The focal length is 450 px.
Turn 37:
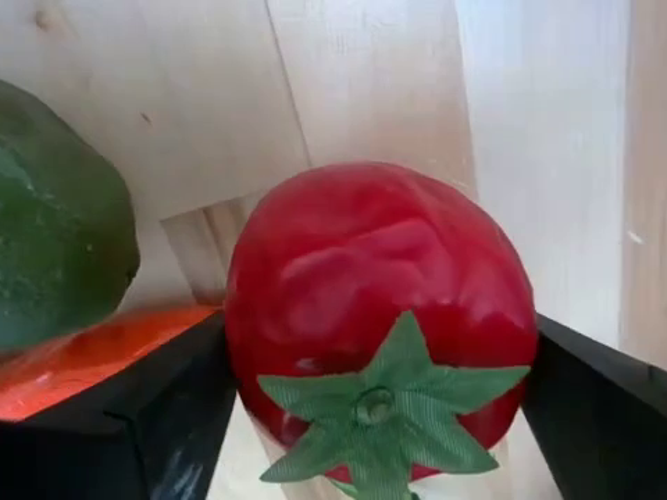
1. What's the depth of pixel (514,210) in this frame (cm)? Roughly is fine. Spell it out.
thirteen centimetres
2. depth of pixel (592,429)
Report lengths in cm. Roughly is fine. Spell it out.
seven centimetres
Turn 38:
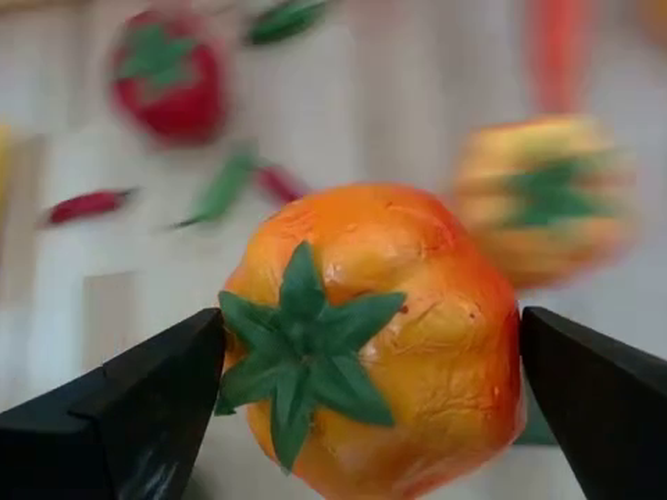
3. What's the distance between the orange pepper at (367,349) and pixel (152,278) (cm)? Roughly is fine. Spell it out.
twenty-one centimetres
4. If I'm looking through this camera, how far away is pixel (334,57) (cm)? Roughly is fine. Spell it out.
twenty-eight centimetres
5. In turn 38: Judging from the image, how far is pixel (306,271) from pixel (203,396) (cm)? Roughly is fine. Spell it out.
three centimetres
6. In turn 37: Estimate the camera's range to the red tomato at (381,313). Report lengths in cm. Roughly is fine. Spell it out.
seven centimetres
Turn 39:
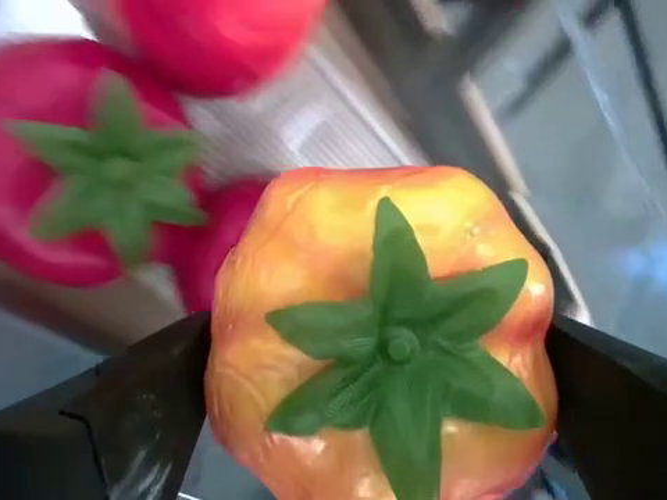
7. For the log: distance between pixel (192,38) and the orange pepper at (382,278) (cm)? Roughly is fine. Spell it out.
eight centimetres
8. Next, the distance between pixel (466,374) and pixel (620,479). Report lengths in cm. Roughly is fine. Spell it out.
three centimetres
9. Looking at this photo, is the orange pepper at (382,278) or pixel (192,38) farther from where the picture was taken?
pixel (192,38)
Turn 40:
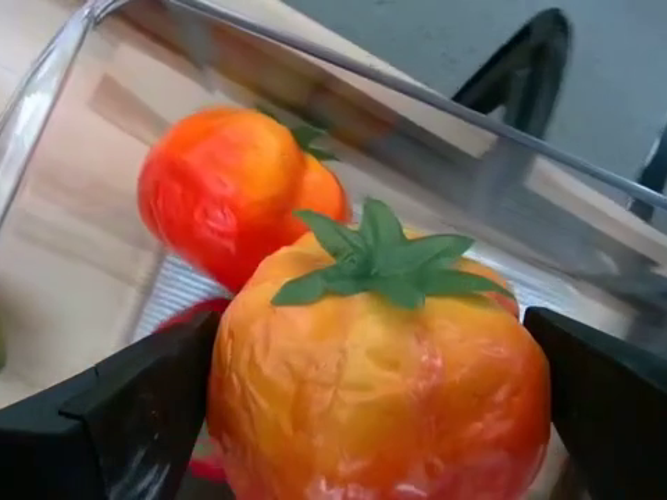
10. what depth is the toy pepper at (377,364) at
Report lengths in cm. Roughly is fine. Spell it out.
eight centimetres
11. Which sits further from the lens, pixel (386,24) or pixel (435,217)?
pixel (386,24)
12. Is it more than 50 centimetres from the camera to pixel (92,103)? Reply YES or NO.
NO
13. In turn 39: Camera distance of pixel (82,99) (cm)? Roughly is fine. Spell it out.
eleven centimetres
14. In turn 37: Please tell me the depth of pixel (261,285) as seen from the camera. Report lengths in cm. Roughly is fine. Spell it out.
eight centimetres
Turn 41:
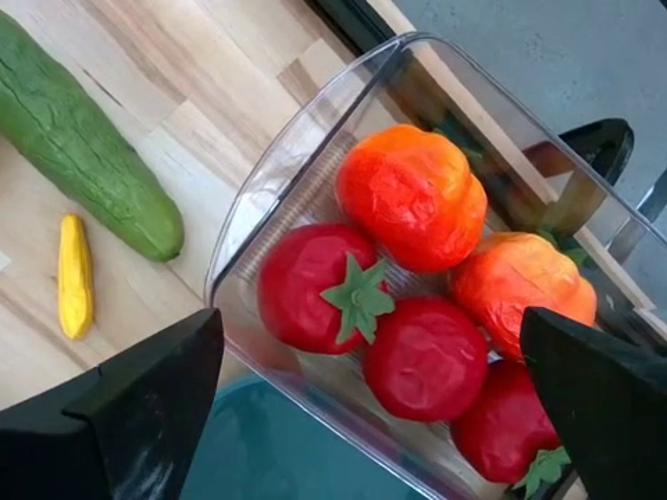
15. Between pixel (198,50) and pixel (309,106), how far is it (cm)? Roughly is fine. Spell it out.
thirteen centimetres
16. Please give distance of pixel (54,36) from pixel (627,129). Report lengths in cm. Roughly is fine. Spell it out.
thirty-four centimetres
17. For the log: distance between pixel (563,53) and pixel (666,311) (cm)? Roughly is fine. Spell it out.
one hundred twenty-six centimetres
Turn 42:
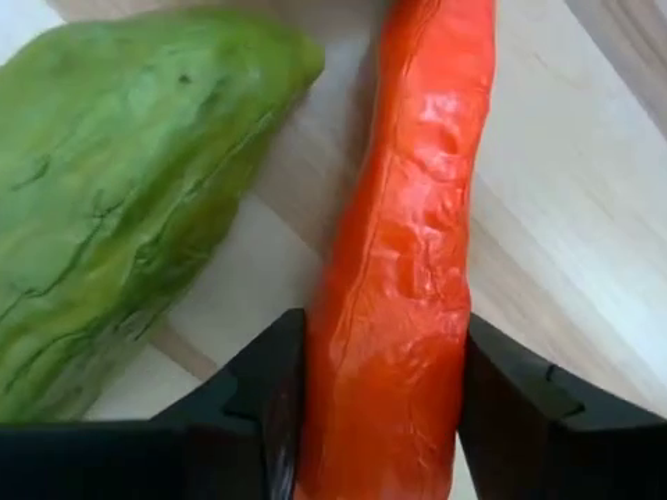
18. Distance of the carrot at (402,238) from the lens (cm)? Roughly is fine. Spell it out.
eight centimetres
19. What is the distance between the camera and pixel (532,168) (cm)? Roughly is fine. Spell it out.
twelve centimetres
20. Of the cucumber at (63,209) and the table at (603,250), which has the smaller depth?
the cucumber
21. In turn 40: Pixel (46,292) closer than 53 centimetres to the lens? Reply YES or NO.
YES
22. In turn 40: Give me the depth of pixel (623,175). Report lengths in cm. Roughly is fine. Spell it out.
one hundred eleven centimetres
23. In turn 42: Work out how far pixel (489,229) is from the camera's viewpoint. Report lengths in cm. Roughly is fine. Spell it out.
twelve centimetres
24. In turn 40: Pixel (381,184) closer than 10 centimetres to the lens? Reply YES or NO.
NO
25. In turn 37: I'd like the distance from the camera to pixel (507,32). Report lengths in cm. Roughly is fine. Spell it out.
eleven centimetres
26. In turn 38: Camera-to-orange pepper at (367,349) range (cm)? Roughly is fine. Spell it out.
nine centimetres
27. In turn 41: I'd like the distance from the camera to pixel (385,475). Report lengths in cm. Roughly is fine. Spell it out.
twenty-eight centimetres
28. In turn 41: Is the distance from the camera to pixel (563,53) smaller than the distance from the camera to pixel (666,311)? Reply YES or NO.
NO
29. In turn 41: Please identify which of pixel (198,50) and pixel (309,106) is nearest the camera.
pixel (309,106)
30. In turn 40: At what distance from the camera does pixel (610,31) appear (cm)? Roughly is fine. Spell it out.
one hundred thirteen centimetres
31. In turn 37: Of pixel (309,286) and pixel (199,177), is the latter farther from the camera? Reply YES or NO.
YES
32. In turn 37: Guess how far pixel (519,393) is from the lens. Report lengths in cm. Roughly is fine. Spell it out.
nine centimetres
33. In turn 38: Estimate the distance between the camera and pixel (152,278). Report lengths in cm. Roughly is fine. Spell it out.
twenty-seven centimetres
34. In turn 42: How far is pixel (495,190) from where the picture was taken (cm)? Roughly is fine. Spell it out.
twelve centimetres
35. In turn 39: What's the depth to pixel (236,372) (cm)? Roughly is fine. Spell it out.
eight centimetres
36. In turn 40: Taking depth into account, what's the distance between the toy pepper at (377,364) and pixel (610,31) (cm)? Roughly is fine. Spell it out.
one hundred thirty-seven centimetres
